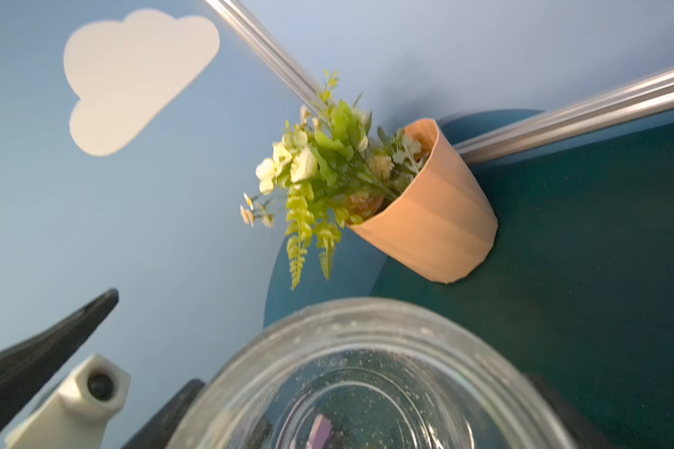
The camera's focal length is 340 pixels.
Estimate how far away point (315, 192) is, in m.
0.452
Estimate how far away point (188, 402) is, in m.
0.074
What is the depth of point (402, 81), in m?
0.585
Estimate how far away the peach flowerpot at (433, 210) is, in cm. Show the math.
Physical size: about 16.3 cm
Endpoints: (401, 263), (464, 162)
Size in pixels = sqrt((464 - 401)^2 + (263 - 162)^2) = 119 px
Depth = focal length * physical size / size in pixels = 340 * 16.3 / 119 = 46.6 cm
